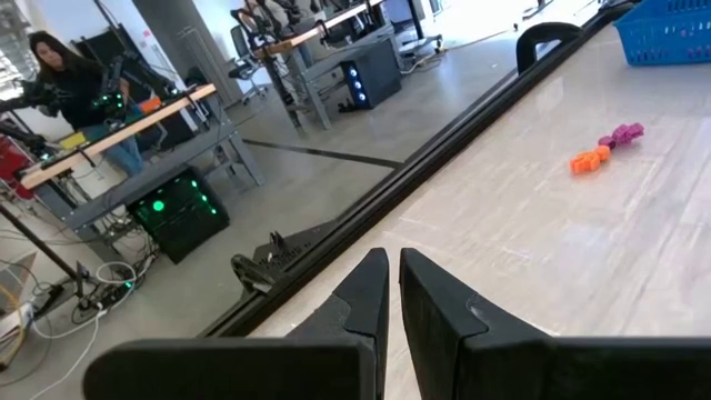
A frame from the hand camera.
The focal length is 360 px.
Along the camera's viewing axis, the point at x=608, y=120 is 395 mm out.
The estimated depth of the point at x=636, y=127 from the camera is 342 mm.
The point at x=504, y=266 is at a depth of 277 mm.
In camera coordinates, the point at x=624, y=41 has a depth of 468 mm.
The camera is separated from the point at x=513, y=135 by 450 mm.
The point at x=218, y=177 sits 3178 mm from the camera.
